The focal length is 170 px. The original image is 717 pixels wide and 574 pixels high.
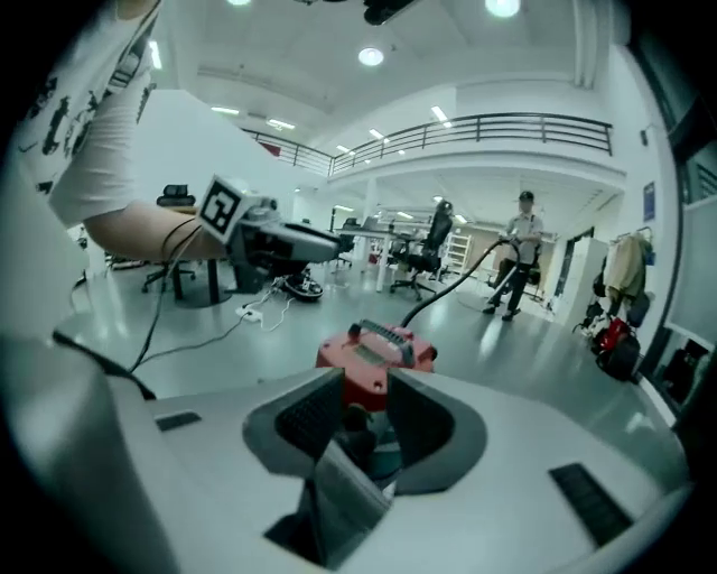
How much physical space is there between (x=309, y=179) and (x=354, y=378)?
7029 millimetres

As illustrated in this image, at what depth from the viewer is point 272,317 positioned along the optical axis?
3.821 feet

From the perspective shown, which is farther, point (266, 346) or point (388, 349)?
point (266, 346)

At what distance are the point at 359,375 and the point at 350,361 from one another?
0.034m

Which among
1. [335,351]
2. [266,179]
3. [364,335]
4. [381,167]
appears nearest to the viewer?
[335,351]

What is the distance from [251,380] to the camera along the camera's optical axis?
0.616 m

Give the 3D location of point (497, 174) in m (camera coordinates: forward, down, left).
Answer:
(2.449, -2.142, -2.604)

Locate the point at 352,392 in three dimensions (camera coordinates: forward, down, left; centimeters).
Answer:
(22.0, 16.1, 1.9)

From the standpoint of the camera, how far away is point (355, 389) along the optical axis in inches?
8.64

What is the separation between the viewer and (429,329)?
54.24 inches

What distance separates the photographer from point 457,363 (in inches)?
37.16

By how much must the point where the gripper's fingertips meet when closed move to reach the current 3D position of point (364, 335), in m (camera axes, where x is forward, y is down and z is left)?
(0.244, 0.060, -0.005)

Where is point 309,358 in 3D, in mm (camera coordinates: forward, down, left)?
(842, 406, 301)

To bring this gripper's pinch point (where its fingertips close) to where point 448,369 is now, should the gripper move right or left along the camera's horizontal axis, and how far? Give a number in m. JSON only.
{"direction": "right", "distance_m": 0.508}

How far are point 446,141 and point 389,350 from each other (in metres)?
4.358

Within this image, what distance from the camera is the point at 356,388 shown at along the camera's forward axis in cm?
21.9

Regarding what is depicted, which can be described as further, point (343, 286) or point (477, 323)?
point (343, 286)

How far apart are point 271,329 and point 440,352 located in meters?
1.161

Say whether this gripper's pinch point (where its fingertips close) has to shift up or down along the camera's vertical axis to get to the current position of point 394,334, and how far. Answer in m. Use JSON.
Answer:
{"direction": "down", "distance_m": 0.040}

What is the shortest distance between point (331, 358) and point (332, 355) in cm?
2.8

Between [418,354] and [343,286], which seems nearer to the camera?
[418,354]

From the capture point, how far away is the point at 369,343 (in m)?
0.325

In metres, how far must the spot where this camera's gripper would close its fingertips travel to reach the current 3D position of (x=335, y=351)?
0.202

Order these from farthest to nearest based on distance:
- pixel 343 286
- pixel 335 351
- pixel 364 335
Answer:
pixel 343 286, pixel 364 335, pixel 335 351

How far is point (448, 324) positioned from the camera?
1.507 m

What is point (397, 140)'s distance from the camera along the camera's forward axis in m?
3.890

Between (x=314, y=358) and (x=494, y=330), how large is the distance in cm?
177.0
